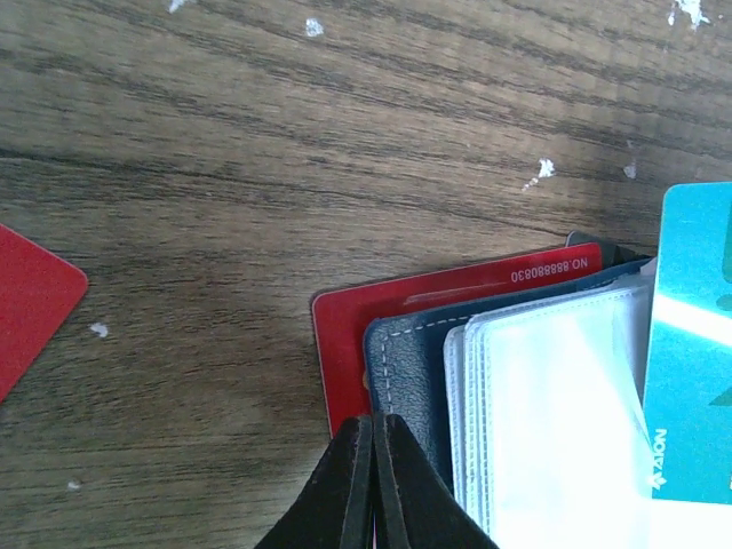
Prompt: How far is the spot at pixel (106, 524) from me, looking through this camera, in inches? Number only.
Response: 3.4

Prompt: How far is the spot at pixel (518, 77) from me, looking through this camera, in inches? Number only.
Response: 4.5

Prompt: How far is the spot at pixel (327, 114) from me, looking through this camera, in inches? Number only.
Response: 3.8

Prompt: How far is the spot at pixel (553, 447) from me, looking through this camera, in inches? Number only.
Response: 4.2

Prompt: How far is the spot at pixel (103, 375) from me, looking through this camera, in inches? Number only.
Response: 3.3

